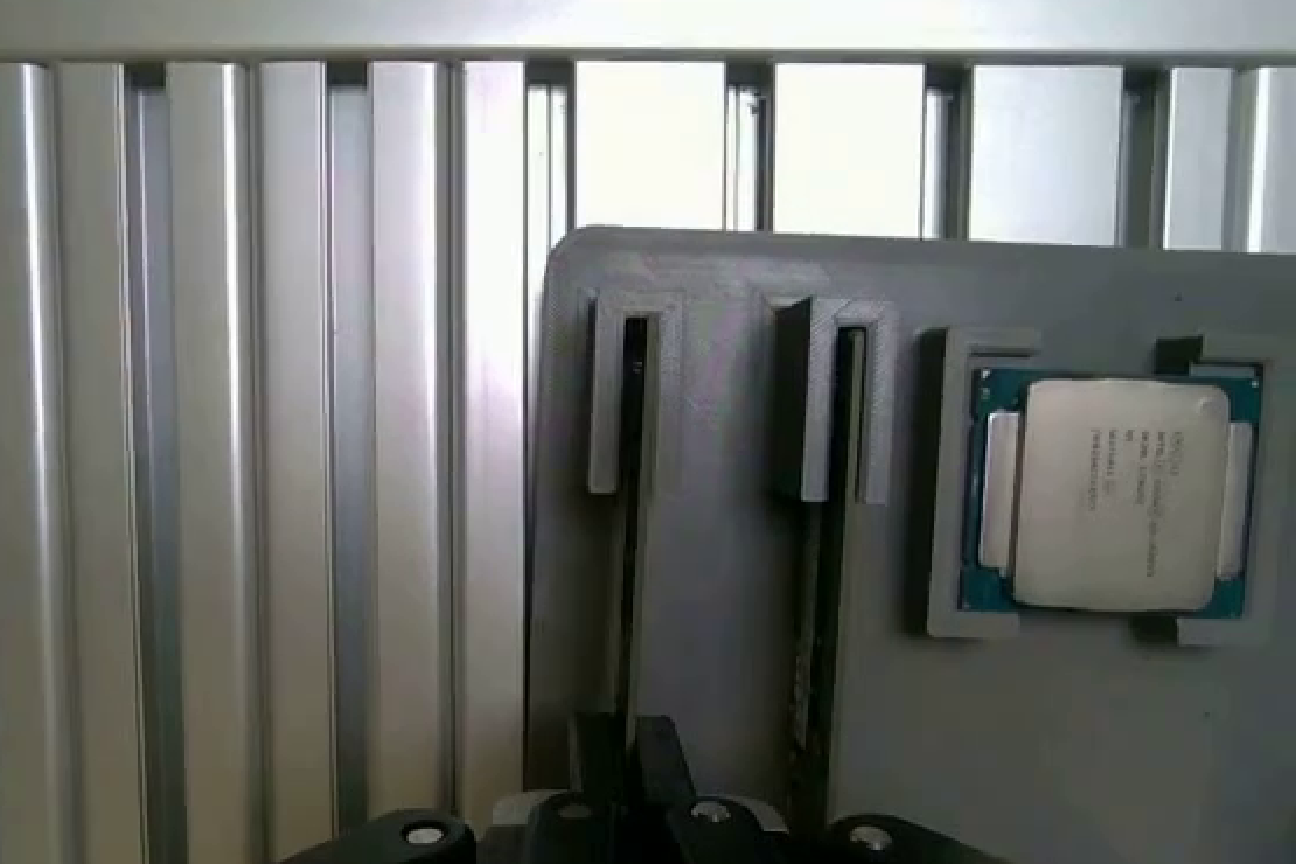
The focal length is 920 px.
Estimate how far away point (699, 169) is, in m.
0.183
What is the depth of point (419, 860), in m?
0.097
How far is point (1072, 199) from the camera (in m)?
0.182
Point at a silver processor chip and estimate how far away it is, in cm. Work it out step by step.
Location: (1122, 456)
Edge pixels: (1112, 609), (1129, 381)
Size in the image = sqrt((1129 - 1112)^2 + (609 - 381)^2) = 229 px
Real size ≈ 4.1 cm
Depth = focal length * real size / size in the image = 920 * 4.1 / 229 = 16.5 cm
